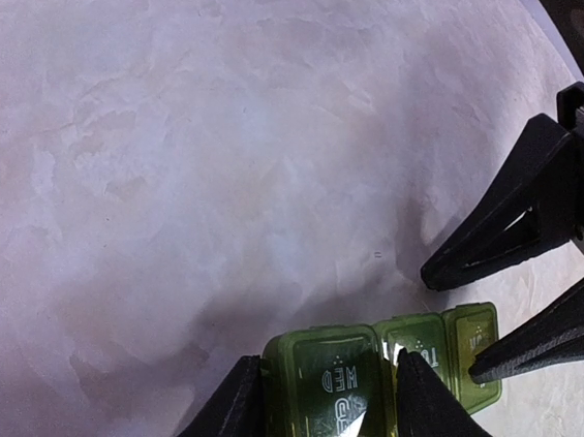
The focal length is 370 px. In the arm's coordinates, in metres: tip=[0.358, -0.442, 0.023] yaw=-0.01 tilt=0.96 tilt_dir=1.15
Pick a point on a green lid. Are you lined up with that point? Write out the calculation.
Green lid: at (321, 372)
Spot straight below the gripper: (329, 370)
Gap right in the picture ≈ -0.007 m
Gap up in the picture ≈ 0.000 m
Picture right, in the arm's axes = (cos(yaw), sin(yaw)) = (cos(-0.01), sin(-0.01)) = (1.000, -0.010)
Picture up, in the arm's axes = (-sin(yaw), cos(yaw)) = (0.010, 1.000)
Move = gap right × picture right + gap up × picture up = -0.007 × (1.000, -0.010) + 0.000 × (0.010, 1.000) = (-0.007, 0.000) m
Goal = tip + move = (0.358, -0.442) + (-0.007, 0.000) = (0.351, -0.442) m
Length of the move = √((-0.007)² + 0.000²) = 0.007 m
Lined up (within 0.02 m)? 0.007 < 0.02, so yes
